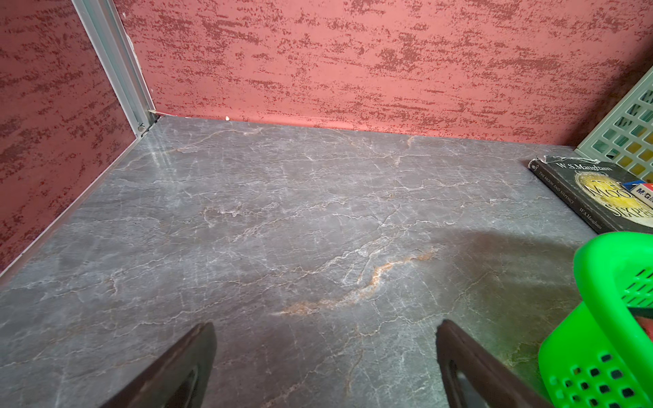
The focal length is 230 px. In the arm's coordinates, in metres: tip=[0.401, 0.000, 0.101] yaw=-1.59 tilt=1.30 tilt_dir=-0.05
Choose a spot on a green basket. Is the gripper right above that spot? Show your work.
Green basket: pixel (588, 346)
Where the gripper would land: (310, 386)
Error right in the image ~ 0.166 m
Error up in the image ~ 0.010 m
Image right, in the arm's axes = (cos(yaw), sin(yaw)) = (cos(-1.59), sin(-1.59)) = (-0.019, -1.000)
Image up, in the arm's axes = (-sin(yaw), cos(yaw)) = (1.000, -0.019)
Move = error right * image right + error up * image up = 0.166 * (-0.019, -1.000) + 0.010 * (1.000, -0.019) = (0.007, -0.166) m
Target = tip + move = (0.401, 0.000) + (0.007, -0.166) = (0.408, -0.166) m
Length of the move = sqrt(0.007**2 + (-0.166)**2) = 0.166 m
Lined up (within 0.02 m)? 0.166 >= 0.02, so no
